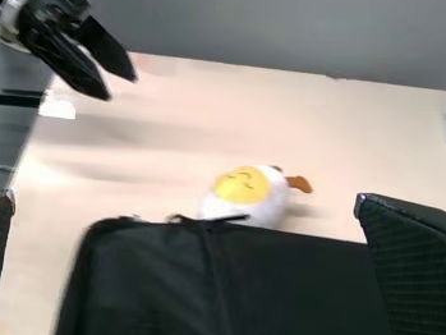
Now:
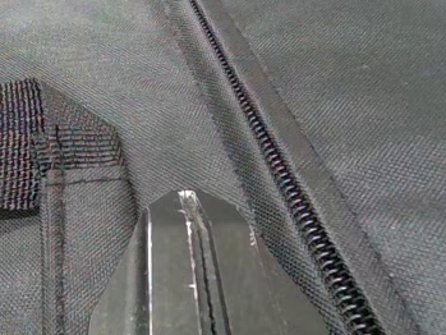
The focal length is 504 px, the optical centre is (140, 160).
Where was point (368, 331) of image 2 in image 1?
out of view
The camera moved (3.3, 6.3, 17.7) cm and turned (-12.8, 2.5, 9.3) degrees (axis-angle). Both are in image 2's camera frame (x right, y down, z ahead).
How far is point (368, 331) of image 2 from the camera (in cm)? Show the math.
Match in image 1: out of view, so can't triangulate
Depth ≈ 8.3 cm
